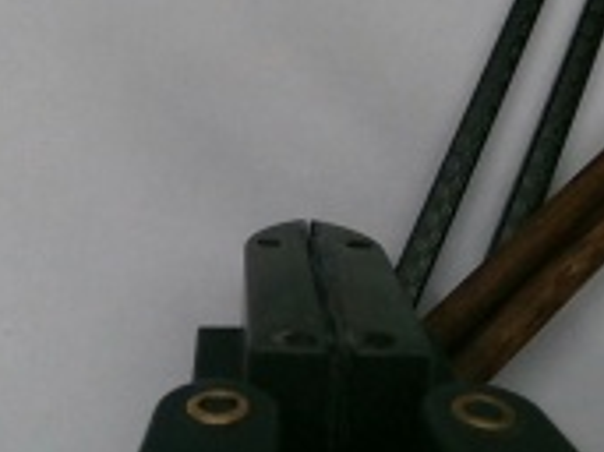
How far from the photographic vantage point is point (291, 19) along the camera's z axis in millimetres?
138

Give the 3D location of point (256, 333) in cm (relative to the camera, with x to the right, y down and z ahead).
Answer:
(-0.5, 1.1, 7.5)

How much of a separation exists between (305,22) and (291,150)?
2.5cm

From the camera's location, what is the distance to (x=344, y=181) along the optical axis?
12.7 cm

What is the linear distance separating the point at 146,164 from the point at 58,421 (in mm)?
44

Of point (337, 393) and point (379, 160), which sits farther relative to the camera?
point (379, 160)

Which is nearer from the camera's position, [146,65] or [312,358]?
[312,358]

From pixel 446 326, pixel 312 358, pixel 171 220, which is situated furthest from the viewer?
pixel 171 220

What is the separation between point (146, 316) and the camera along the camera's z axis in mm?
118

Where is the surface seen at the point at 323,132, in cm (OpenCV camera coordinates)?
(0.3, -1.6, 13.0)

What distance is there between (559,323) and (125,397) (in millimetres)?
67

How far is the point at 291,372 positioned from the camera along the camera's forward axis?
0.07m

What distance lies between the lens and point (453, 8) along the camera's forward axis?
0.14 meters

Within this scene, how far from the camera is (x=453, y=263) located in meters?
0.12

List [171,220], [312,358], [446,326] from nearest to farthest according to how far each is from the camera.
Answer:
[312,358] < [446,326] < [171,220]

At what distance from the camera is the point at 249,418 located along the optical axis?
65mm

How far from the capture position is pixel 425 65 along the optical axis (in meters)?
0.14

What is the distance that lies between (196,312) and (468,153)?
0.167 feet

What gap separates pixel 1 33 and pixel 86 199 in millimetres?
38

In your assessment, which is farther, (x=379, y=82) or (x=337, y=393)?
(x=379, y=82)

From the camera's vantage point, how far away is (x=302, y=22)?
138 millimetres

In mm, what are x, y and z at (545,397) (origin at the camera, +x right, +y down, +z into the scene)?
(35, 25, 116)
